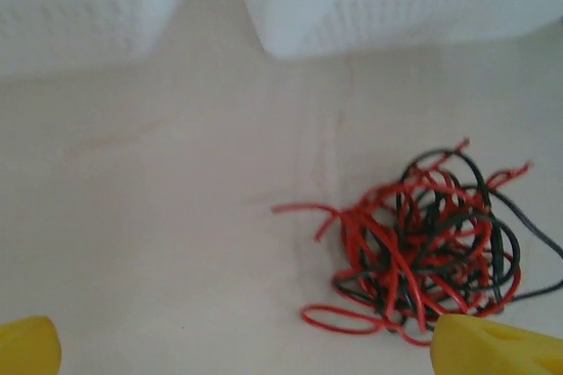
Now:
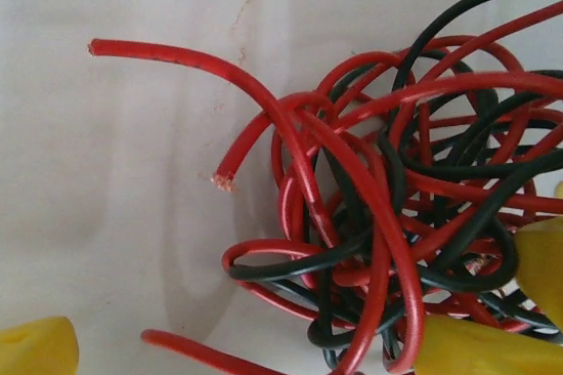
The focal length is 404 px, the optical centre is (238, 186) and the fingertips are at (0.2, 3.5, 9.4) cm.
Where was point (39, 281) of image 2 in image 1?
[253, 295]
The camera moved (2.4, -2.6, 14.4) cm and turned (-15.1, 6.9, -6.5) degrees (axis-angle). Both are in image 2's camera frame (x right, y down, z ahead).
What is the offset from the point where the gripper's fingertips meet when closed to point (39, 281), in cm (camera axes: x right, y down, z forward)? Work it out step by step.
Match in image 1: (253, 295)
Lens distortion: small
With the camera's turn undone = (253, 295) rotated by (15.1, -6.9, 6.5) degrees = (198, 185)
Disparity in x = 198 - 39 = 159 px
Pixels from centre = 198 - 238 = -40 px
Depth = (focal length * move right - pixels from centre * move ahead) / disparity = (404 * 2.4 - (-40) * 14.4) / 159 = (969.6 - (-576)) / 159 = 1545.6 / 159 = 9.7 cm
Right of the camera = (x - centre x) * depth / focal length = (39 - 238) * 9.7 / 404 = -4.8 cm
Down from the camera = (y - centre y) * depth / focal length = (281 - 186) * 9.7 / 404 = 2.3 cm
Offset = (right, down, depth) - fingertips = (-4.8, 2.3, 9.7) - (0.2, 3.5, 9.4) = (-5.0, -1.2, 0.3) cm
Between the fingers? maybe
